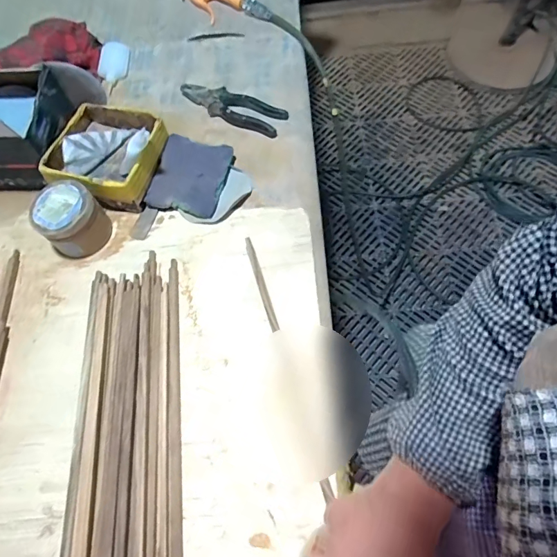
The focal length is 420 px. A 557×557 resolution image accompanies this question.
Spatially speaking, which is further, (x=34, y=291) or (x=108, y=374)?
(x=34, y=291)

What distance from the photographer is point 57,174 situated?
0.570 meters

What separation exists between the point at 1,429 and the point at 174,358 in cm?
21.8

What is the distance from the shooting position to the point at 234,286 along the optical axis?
55.4 centimetres

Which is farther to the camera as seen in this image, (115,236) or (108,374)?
(115,236)

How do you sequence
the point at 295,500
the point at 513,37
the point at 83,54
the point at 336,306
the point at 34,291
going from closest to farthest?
the point at 295,500
the point at 34,291
the point at 83,54
the point at 336,306
the point at 513,37

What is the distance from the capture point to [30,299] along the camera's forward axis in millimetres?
563

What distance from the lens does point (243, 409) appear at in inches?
19.19

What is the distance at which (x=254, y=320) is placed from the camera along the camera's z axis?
0.533 m

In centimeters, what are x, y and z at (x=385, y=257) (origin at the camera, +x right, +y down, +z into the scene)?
(33.5, -6.5, 132.1)

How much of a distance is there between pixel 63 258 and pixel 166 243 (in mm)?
145

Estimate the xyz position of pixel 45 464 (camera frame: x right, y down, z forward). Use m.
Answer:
(-0.266, 0.212, 0.478)

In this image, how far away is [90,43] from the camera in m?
0.752

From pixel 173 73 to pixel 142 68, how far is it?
0.060m

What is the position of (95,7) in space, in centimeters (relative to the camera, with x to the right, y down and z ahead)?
(-36.2, -53.8, 83.2)

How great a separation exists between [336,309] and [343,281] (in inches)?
3.98

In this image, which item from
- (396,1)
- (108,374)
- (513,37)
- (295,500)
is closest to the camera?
(295,500)

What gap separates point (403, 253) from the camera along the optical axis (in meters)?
1.322

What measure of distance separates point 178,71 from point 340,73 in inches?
39.31

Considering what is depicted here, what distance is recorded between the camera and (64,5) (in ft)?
2.726

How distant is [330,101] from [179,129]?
3.213 ft

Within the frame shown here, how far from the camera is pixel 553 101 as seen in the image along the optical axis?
1439 millimetres

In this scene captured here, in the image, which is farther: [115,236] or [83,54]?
[83,54]
